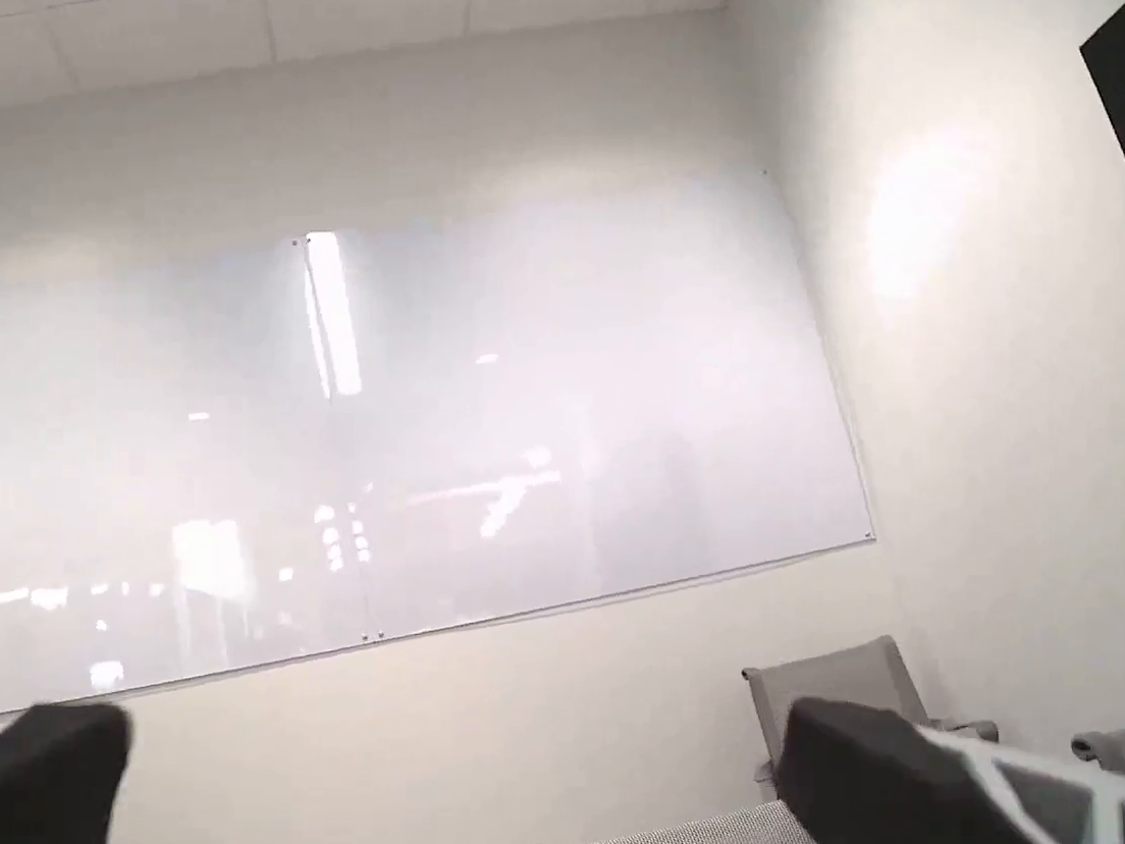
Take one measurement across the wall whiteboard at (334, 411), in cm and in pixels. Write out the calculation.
Real size ~ 120.9 cm
Endpoints: (304, 240), (376, 639)
Size in pixels = sqrt((376 - 304)**2 + (639 - 240)**2) = 405 px
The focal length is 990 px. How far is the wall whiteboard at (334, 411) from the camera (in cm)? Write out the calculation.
Distance from the camera = focal length * real size / size in pixels = 990 * 120.9 / 405 = 295.5 cm
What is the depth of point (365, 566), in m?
2.77
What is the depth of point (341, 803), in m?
2.63
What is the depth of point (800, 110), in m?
2.84
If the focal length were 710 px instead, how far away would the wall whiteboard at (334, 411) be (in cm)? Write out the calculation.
Distance from the camera = focal length * real size / size in pixels = 710 * 120.9 / 405 = 211.9 cm
